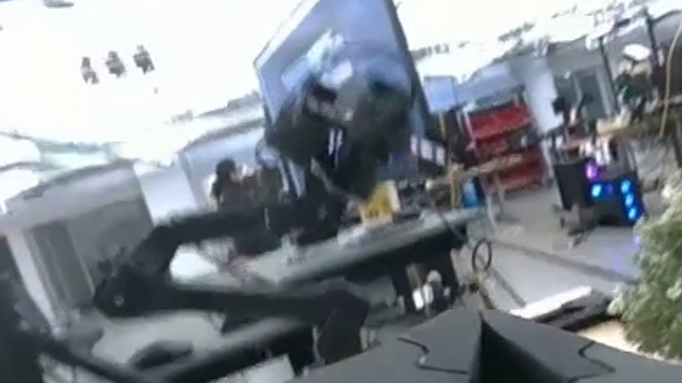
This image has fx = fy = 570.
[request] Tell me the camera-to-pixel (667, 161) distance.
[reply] Looks like 15.2 feet.
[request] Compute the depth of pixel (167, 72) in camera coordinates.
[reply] About 14.9 feet.
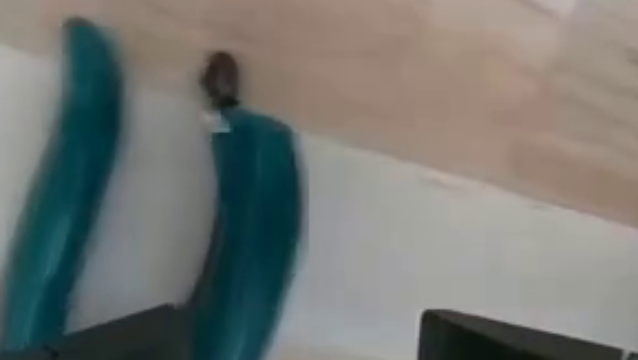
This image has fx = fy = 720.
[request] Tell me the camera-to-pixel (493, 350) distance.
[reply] Looks like 0.3 feet.
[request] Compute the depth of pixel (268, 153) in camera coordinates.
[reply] About 0.4 feet.
